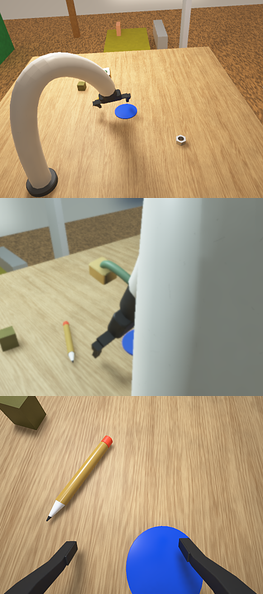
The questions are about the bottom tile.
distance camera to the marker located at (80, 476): 15 centimetres
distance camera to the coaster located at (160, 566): 14 centimetres
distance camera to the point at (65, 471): 16 centimetres
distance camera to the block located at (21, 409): 15 centimetres
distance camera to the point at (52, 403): 19 centimetres
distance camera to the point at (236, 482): 19 centimetres
